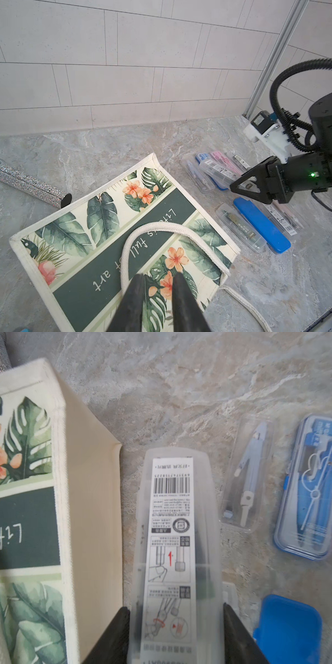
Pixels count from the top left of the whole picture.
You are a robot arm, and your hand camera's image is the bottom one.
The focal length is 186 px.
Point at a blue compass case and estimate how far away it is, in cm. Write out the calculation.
Pixel: (313, 493)
Endpoints: (299, 555), (328, 417)
Size in the image = √((328 − 299)² + (555 − 417)²) = 141 px
Actual size ≈ 15.7 cm
Depth = focal length × actual size / size in the image = 186 × 15.7 / 141 = 20.7 cm
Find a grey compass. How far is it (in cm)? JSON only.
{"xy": [248, 475], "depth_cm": 23.0}
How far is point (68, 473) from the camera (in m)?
0.16
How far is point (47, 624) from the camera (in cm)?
15.2
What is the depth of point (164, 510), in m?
0.10
